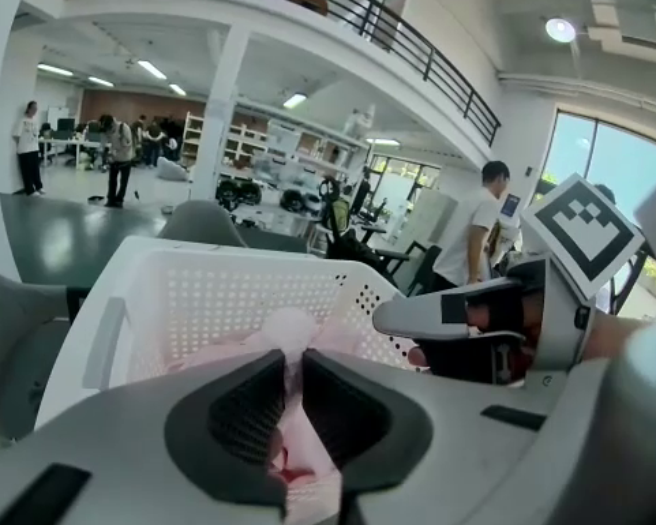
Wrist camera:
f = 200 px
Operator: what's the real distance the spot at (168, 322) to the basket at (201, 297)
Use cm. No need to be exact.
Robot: 7 centimetres
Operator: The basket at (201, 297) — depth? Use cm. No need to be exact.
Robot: 24 centimetres
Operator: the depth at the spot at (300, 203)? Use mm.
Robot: 2752 millimetres
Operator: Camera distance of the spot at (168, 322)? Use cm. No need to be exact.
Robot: 23 centimetres
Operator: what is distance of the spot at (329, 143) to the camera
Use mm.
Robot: 2495 millimetres
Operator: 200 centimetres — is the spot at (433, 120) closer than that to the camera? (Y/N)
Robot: N
